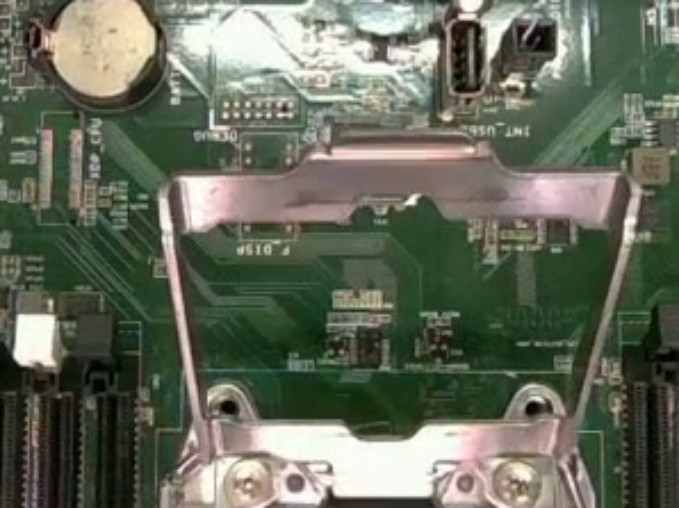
the coin battery located at (105,53) distance to camera: 16 cm
real distance the spot at (85,383) to the coin battery located at (105,53): 6 cm
estimated 3D distance, the spot at (167,431) to the spot at (383,292): 5 cm
the spot at (383,292) depth from viewpoint: 16 cm
measured distance the spot at (616,51) to the spot at (611,297): 5 cm
